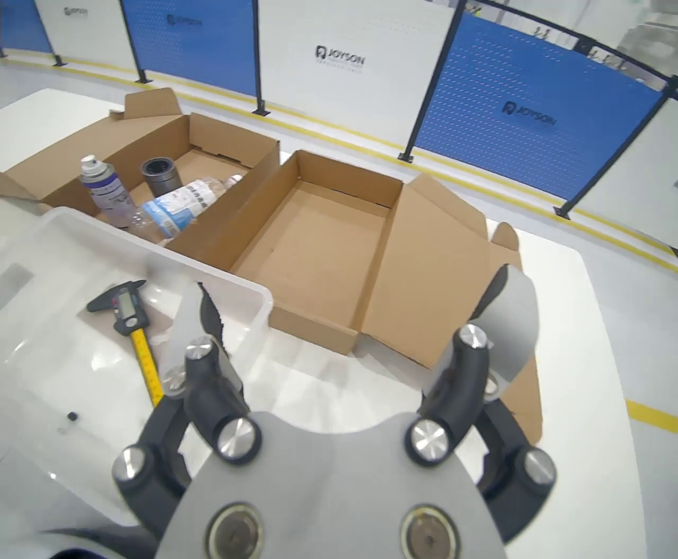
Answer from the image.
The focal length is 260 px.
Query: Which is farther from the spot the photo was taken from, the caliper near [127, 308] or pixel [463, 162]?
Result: Pixel [463, 162] is further.
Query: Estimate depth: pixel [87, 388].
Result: Roughly 25.9 cm from the viewpoint.
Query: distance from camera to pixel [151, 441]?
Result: Estimated at 6.9 cm.
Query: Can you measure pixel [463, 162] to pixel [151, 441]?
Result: Roughly 269.1 cm in a straight line.
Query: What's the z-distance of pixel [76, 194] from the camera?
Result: Maybe 36.2 cm.
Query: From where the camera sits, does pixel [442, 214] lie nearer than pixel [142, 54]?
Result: Yes.
